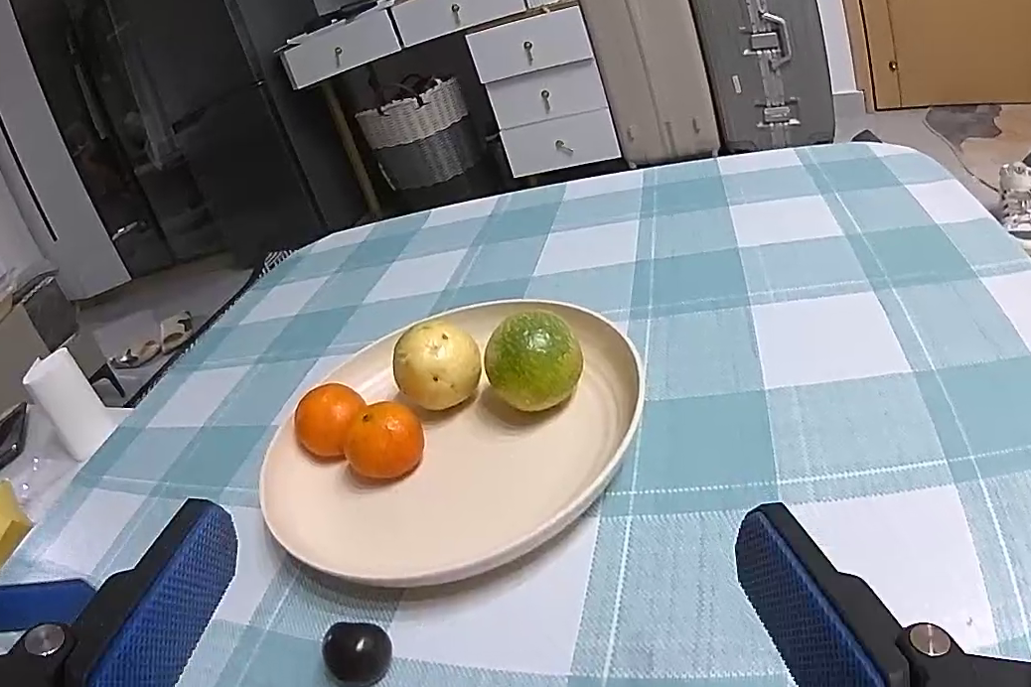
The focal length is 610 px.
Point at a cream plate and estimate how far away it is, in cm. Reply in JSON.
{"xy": [499, 480], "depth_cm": 27.4}
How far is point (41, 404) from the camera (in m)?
0.581
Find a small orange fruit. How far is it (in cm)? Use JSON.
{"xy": [383, 445], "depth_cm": 28.1}
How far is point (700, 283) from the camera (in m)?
0.366
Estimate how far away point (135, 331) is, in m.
2.188
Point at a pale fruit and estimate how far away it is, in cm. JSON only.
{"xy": [438, 355], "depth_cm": 30.6}
